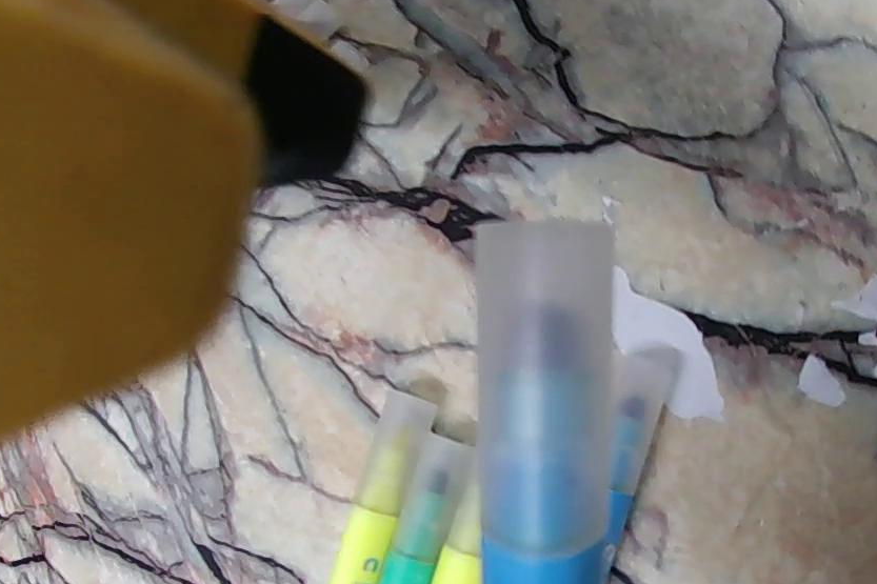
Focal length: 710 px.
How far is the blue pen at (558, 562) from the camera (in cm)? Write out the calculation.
Physical size: about 1.3 cm
Endpoints: (482, 562), (603, 562)
Apparent size = 603 - 482 = 121 px
Depth = focal length * physical size / apparent size = 710 * 1.3 / 121 = 7.6 cm
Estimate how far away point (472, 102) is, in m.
0.226
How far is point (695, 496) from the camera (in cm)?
18.9
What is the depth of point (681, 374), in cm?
19.6
